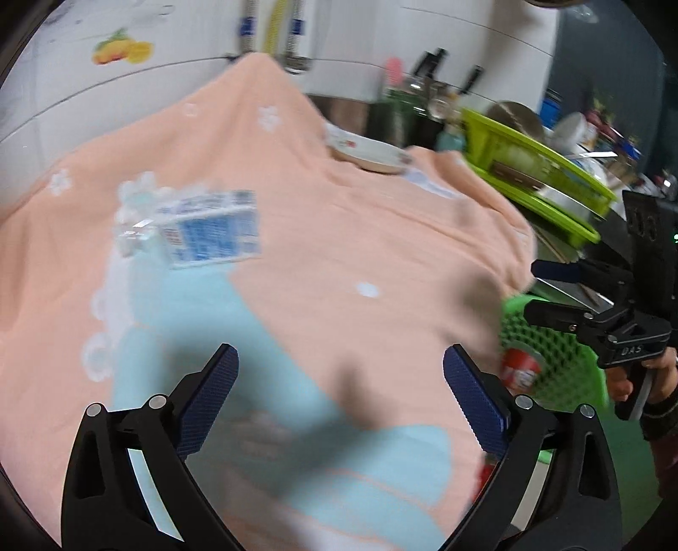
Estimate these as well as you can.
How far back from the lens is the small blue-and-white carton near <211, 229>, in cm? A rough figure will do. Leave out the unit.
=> 23
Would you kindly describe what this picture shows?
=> A peach cloth with a light blue and white print is spread out in front of a white tiled wall, with a small blue-and-white carton on it, a green rack of kitchenware to the right, and black gripper jaws in the foreground.
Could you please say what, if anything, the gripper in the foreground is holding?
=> Nothing; its jaws are open
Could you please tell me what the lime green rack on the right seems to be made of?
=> It seems to be made of plastic.
